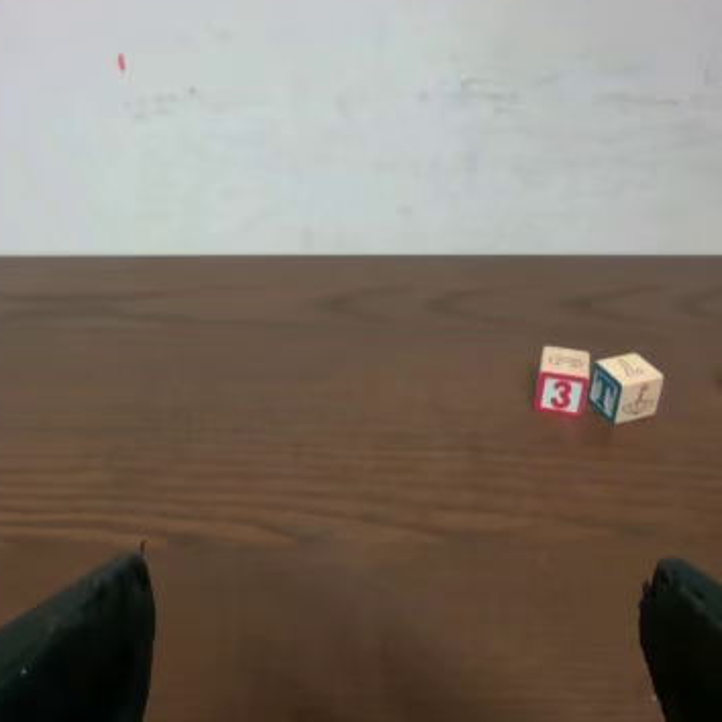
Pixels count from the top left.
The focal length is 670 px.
Camera distance of the red-faced cube @ <565, 364>, in millimetres? A rough figure will do.
Answer:
407 millimeters
Please work out how wide the red-faced cube @ <565, 364> is. Answer in millimetres. A rough figure will do.
Answer:
30 millimeters
